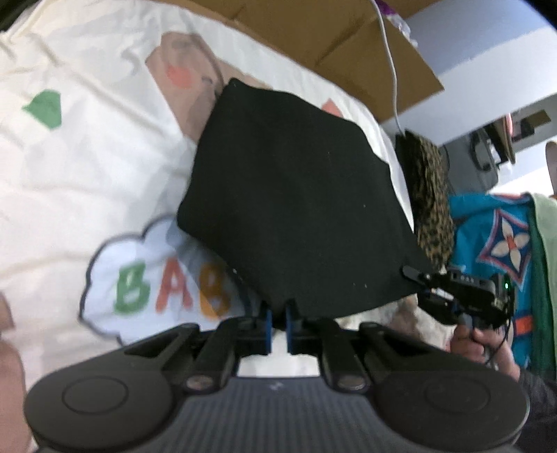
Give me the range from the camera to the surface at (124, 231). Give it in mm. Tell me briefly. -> 175mm or so.
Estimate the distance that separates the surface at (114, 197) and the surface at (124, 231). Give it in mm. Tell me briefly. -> roughly 31mm
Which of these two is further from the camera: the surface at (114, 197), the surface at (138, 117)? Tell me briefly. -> The surface at (138, 117), I'd say.
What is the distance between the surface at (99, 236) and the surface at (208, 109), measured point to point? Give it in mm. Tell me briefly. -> Somewhere around 185mm.
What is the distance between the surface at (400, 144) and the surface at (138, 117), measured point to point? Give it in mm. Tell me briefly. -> Roughly 593mm.
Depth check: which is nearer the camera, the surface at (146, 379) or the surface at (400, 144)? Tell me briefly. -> Closer: the surface at (146, 379)
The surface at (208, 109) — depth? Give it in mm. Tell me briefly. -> Roughly 258mm from the viewpoint.
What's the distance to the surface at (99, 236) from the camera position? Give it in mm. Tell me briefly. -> The surface at (99, 236) sits about 161mm away.
